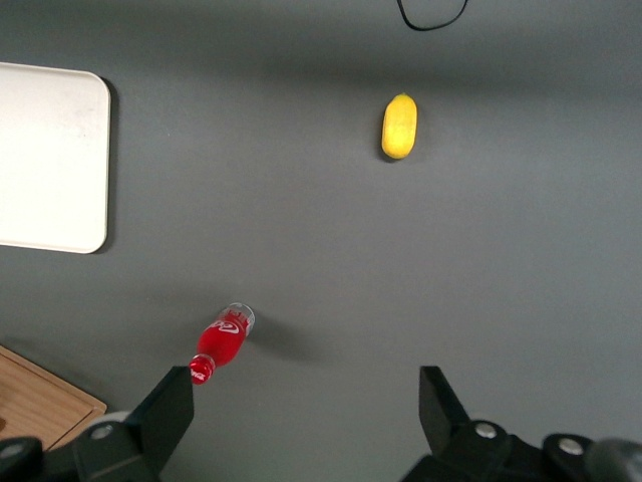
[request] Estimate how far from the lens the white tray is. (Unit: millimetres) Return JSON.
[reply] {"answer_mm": 577}
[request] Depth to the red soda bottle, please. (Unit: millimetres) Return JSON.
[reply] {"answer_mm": 491}
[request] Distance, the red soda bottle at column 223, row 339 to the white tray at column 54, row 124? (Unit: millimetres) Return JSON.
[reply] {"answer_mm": 420}
